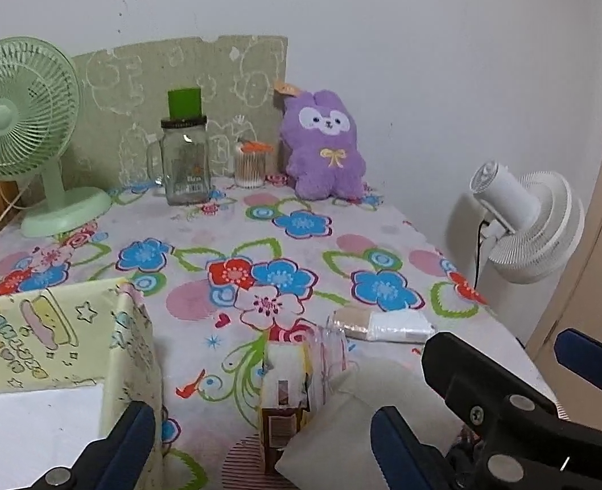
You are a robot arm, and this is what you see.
Could you figure out which of the surface at 341,74 and the surface at 383,466 is farther away?
the surface at 341,74
Estimate depth: the surface at 363,399. Give it in mm. Roughly is fine.
169 millimeters
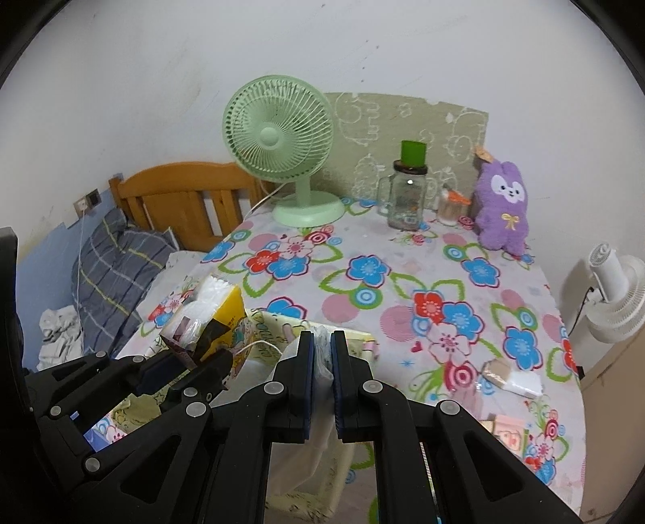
Could you figure out which of the surface at 277,227 and the surface at 218,380 is farther away?
the surface at 277,227
Estimate depth: the surface at 306,288. Give it in mm. Roughly is fine.
388 millimeters
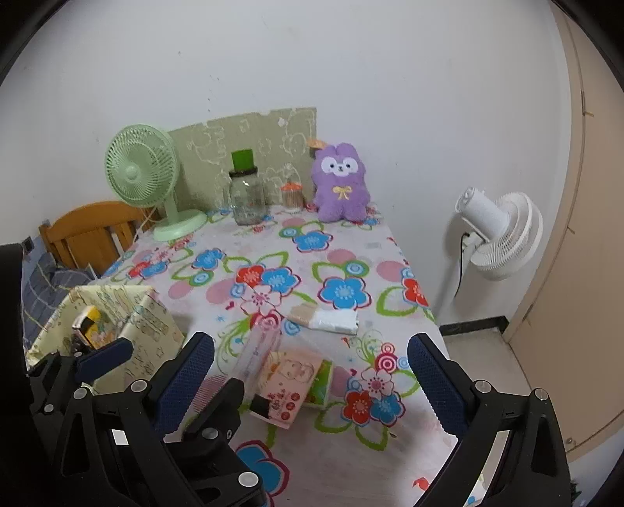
Estimate depth: the surface at 479,304. Give it in mm. Roughly is fine.
963 millimeters
